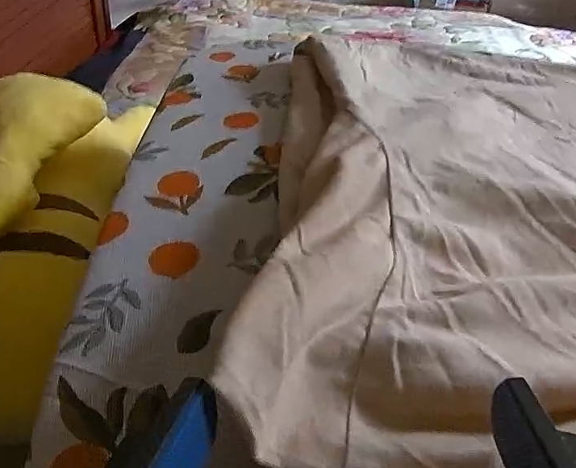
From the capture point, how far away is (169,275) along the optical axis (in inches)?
7.25

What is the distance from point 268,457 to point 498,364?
0.225 feet

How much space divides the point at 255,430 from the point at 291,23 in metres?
1.192

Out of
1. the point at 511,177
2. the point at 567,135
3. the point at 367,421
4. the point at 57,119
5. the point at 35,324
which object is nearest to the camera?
the point at 367,421

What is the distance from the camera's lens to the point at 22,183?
33.7cm

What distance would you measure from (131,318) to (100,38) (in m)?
1.115

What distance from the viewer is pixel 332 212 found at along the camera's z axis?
6.86 inches

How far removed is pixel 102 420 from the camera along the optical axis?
0.137m

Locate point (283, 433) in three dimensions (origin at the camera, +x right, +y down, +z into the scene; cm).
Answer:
(-0.2, 4.9, 11.7)

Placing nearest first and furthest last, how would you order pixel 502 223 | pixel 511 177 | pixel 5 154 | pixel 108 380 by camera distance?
pixel 108 380, pixel 502 223, pixel 511 177, pixel 5 154

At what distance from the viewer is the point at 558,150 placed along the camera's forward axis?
231mm

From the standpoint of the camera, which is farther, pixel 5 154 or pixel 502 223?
pixel 5 154

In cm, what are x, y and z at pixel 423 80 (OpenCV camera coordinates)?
(7.9, -9.4, 28.5)

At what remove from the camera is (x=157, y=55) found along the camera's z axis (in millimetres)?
905

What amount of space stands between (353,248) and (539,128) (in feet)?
0.522

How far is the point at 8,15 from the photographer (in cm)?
68.3

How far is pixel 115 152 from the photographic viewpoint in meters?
0.459

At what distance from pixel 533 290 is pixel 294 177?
11.1cm

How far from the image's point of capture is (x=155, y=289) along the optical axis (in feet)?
0.586

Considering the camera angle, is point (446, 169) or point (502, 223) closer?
point (502, 223)

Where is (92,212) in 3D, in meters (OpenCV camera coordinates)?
(-0.159, -0.019, 0.385)

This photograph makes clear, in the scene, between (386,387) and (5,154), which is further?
(5,154)

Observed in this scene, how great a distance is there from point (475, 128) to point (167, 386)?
0.191 meters
